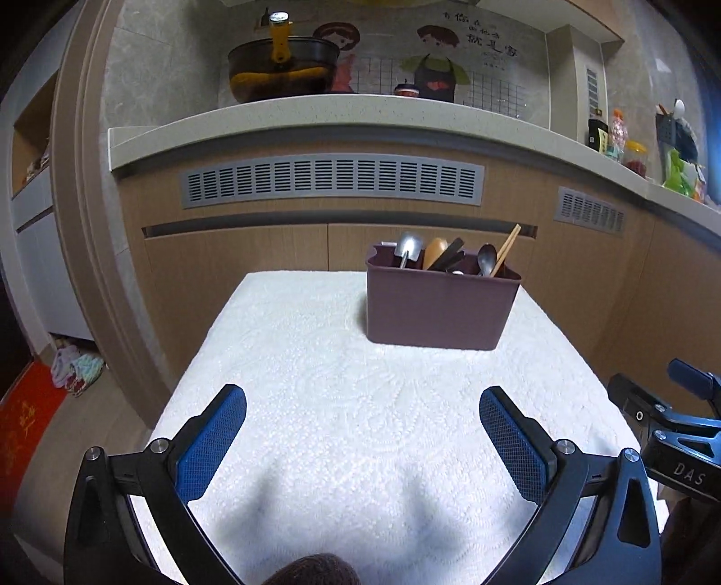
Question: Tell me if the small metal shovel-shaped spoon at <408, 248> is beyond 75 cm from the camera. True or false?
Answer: false

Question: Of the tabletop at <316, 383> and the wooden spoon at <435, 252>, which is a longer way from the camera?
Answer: wooden spoon

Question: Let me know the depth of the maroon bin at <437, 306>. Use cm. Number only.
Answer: 30.9

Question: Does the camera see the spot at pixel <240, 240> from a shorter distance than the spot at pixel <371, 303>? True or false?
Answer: false

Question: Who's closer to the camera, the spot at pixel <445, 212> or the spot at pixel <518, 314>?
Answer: spot at pixel <518, 314>

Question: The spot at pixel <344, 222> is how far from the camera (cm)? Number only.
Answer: 50.1

